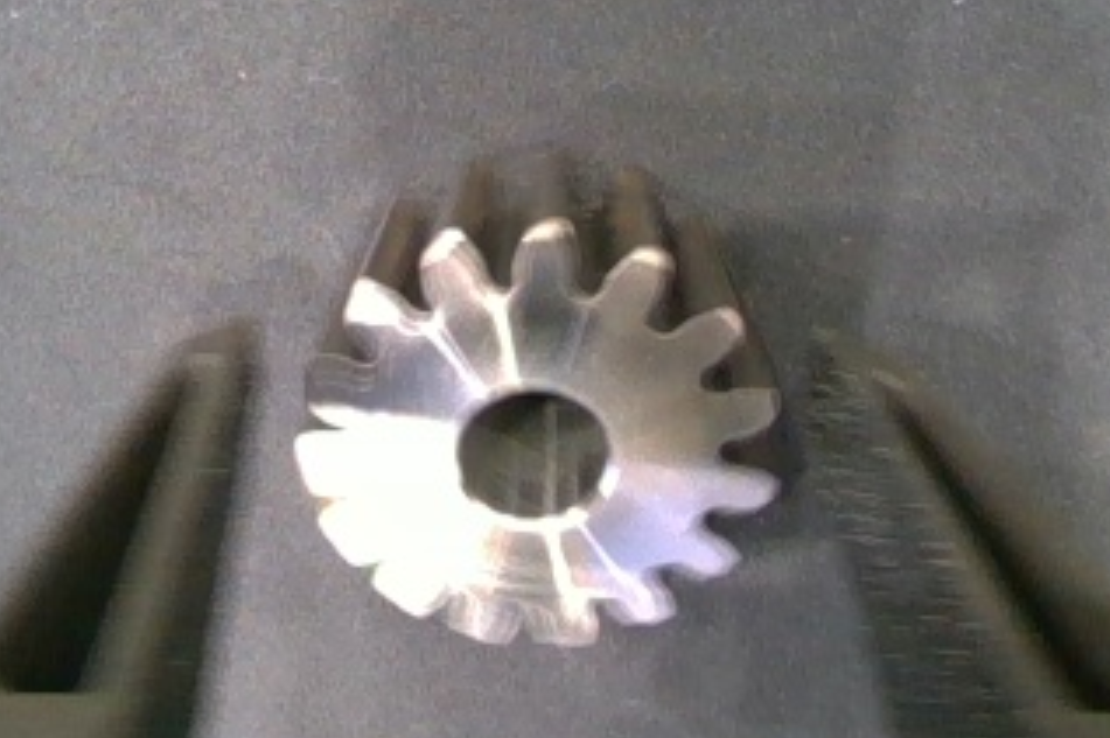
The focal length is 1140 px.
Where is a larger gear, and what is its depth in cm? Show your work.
Position in the image: (516, 470)
Opposite edges: (323, 430), (765, 430)
Span in the image = 765 − 323 = 442 px
Real span ≈ 4.5 cm
Depth = focal length × real span ÷ span in the image = 1140 × 4.5 ÷ 442 = 11.6 cm
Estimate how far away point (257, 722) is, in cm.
17.7
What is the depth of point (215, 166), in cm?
13.7
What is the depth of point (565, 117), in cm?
13.0
